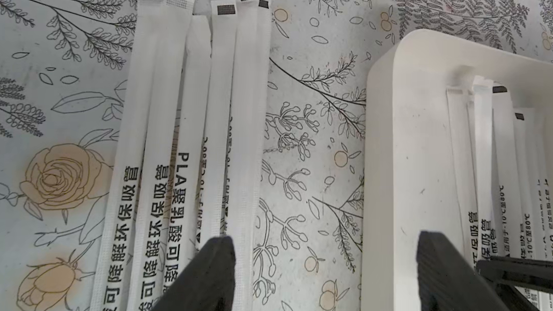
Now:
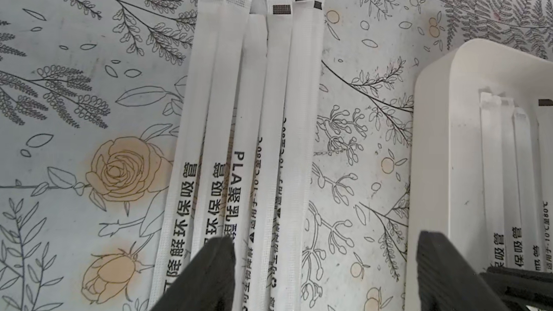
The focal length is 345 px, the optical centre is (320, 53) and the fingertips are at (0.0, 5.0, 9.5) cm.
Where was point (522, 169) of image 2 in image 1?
[477, 155]
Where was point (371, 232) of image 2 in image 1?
[325, 225]
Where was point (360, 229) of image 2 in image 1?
[313, 223]
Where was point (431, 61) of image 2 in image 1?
[382, 54]
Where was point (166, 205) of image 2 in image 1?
[107, 210]
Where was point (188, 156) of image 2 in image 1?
[129, 160]
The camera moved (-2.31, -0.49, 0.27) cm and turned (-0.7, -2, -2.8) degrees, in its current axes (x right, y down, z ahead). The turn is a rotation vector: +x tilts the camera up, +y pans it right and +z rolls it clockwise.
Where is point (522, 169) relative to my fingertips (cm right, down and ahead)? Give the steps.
Same point in image 1: (477, 155)
Lens distortion: small
Corrected for the turn = (477, 155) rotated by (0.7, 2, 2.8) degrees = (486, 160)
Shift in x = 486 − 522 = -36 px
Pixels from centre = 486 − 320 = 166 px
Depth = (focal length × move right − pixels from centre × move ahead) / shift = (345 × (-2.31) − 166 × 0.27) / (-36) = (-796.95 − 44.82) / (-36) = -841.77 / (-36) = 23.4 cm
Right of the camera ≈ 13.7 cm
Down from the camera ≈ 7.3 cm
From the fingertips = (right, down, depth) − fingertips = (13.7, 7.3, 23.4) − (0.0, 5.0, 9.5) = (13.7, 2.3, 13.9) cm
Between the fingers? no
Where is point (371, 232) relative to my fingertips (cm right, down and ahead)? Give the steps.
Same point in image 1: (325, 225)
Lens distortion: small
Corrected for the turn = (325, 225) rotated by (0.7, 2, 2.8) degrees = (329, 220)
Shift in x = 329 − 371 = -42 px
Pixels from centre = 329 − 320 = 9 px
Depth = (focal length × move right − pixels from centre × move ahead) / shift = (345 × (-2.31) − 9 × 0.27) / (-42) = (-796.95 − 2.43) / (-42) = -799.38 / (-42) = 19.0 cm
Right of the camera ≈ 2.8 cm
Down from the camera ≈ 9.2 cm
From the fingertips = (right, down, depth) − fingertips = (2.8, 9.2, 19.0) − (0.0, 5.0, 9.5) = (2.8, 4.2, 9.5) cm
Between the fingers? no
